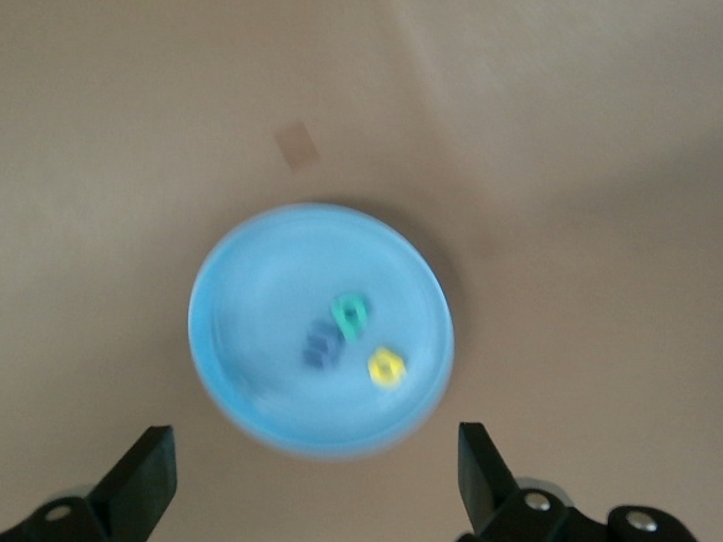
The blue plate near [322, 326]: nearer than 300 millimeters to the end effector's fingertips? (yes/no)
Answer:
Yes
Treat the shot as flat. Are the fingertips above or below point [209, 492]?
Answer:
Above
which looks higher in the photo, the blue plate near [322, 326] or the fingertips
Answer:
The blue plate near [322, 326]
